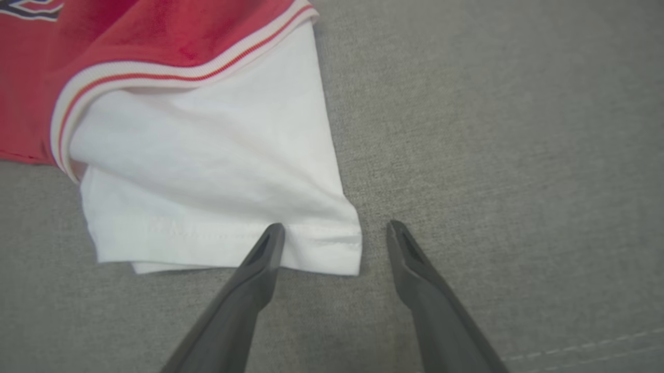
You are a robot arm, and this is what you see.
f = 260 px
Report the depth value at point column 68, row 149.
9.8 centimetres
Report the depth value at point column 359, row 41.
11.6 centimetres
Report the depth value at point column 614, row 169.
8.6 centimetres
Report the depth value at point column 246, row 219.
10.6 centimetres
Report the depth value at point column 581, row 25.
9.8 centimetres
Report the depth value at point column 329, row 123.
10.8 centimetres
